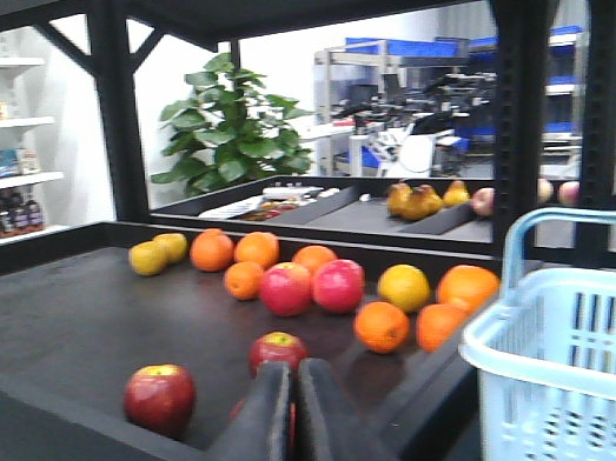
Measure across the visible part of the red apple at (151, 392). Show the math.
Actual size ≈ 7.6 cm
Opposite edges: (128, 385), (193, 407)
Size in pixels = √((193 - 128)² + (407 - 385)²) = 69 px
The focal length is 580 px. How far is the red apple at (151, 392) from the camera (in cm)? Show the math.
Distance from the camera = focal length × actual size / size in pixels = 580 × 7.6 / 69 = 63.9 cm
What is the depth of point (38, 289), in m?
1.25
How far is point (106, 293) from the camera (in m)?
1.20
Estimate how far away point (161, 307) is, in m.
1.09
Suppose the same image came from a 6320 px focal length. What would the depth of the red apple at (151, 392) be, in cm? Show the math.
Distance from the camera = focal length × actual size / size in pixels = 6320 × 7.6 / 69 = 696.1 cm
